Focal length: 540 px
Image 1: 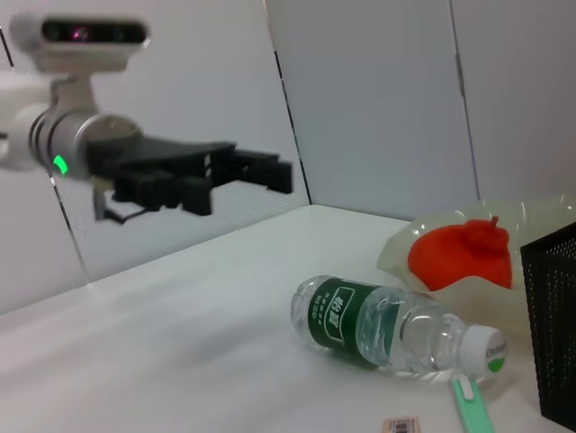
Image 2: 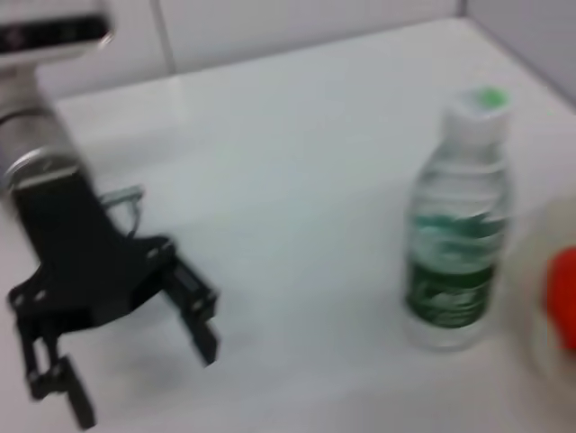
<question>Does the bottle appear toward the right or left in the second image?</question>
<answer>right</answer>
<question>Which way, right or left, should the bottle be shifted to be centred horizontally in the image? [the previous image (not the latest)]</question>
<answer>left</answer>
